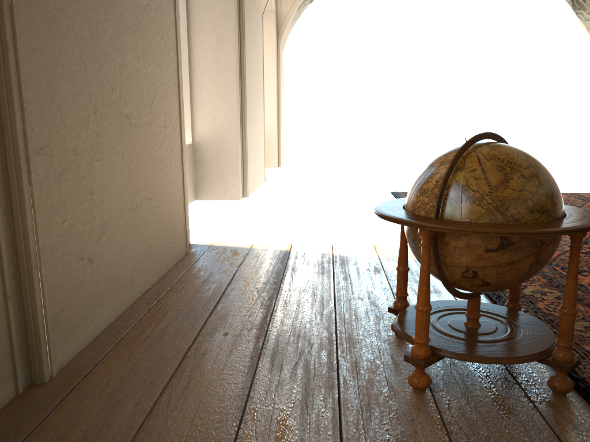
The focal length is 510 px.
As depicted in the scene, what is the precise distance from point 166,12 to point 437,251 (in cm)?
395

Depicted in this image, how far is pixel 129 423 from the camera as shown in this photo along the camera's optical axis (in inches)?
102

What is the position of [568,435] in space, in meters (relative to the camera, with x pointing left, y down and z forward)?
(-1.33, 1.00, 2.48)

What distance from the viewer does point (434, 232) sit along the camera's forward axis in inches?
107

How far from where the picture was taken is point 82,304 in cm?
347

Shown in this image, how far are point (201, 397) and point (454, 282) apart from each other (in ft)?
5.17

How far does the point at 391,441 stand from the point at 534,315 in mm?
2115

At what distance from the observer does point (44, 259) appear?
299 cm

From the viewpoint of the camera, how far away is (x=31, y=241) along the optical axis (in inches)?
113

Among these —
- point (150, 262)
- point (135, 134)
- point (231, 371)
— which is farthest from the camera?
point (150, 262)

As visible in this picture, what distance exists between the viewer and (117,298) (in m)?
4.06

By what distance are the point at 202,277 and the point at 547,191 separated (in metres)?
3.35

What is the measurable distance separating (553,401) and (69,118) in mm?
3335

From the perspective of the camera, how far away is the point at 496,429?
8.32 ft

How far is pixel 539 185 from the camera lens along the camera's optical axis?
2.72 m

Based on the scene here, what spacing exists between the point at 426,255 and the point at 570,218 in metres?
0.82

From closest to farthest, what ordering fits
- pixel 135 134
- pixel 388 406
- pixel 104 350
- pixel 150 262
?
pixel 388 406 → pixel 104 350 → pixel 135 134 → pixel 150 262

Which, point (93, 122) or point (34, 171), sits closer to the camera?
point (34, 171)

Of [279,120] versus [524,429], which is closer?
[524,429]

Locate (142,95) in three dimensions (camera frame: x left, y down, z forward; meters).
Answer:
(1.36, -1.21, 4.56)

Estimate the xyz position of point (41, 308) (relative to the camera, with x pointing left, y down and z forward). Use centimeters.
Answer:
(147, 45, 297)

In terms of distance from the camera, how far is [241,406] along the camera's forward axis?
9.05 feet
